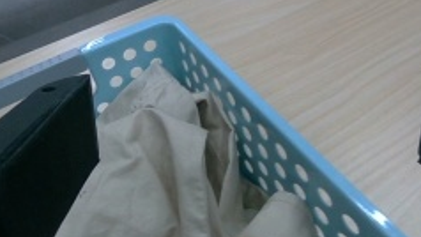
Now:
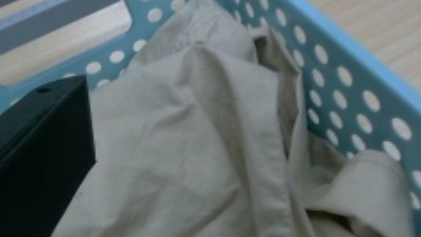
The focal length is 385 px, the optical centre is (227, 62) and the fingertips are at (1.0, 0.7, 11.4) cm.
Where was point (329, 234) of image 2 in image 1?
out of view
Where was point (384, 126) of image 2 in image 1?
[292, 172]
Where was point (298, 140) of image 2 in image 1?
[229, 185]
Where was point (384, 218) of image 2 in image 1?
out of view
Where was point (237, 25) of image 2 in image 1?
[183, 90]
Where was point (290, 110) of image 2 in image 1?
[226, 160]
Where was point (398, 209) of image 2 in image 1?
out of view
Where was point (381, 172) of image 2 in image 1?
[288, 208]
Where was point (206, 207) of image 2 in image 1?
out of view
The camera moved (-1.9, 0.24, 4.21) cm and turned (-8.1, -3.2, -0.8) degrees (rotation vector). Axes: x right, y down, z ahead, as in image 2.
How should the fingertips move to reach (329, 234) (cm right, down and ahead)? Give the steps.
Match in image 1: out of view, so can't triangulate
Depth: about 13.7 cm
Right of the camera = (x - centre x) * depth / focal length = (329 - 227) * 13.7 / 385 = 3.6 cm
Down from the camera = (y - centre y) * depth / focal length = (234 - 62) * 13.7 / 385 = 6.1 cm
From the fingertips = (right, down, depth) - fingertips = (3.6, 6.1, 13.7) - (1.0, 0.7, 11.4) = (2.6, 5.4, 2.3) cm
Between the fingers? no
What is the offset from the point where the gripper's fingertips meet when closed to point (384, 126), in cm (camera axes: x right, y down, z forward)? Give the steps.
Match in image 1: (292, 172)
Lens distortion: small
Corrected for the turn = (292, 172) rotated by (8.1, 3.2, 0.8) degrees = (311, 117)
Disparity in x = 311 - 384 = -73 px
Pixels from centre = 311 - 227 = 84 px
Depth = (focal length * move right - pixels from centre * move ahead) / disparity = (385 * (-1.9) - 84 * 4.21) / (-73) = (-731.5 - 353.64) / (-73) = -1085.14 / (-73) = 14.9 cm
Right of the camera = (x - centre x) * depth / focal length = (384 - 227) * 14.9 / 385 = 6.1 cm
Down from the camera = (y - centre y) * depth / focal length = (126 - 62) * 14.9 / 385 = 2.5 cm
From the fingertips = (right, down, depth) - fingertips = (6.1, 2.5, 14.9) - (1.0, 0.7, 11.4) = (5.1, 1.8, 3.5) cm
Between the fingers? no
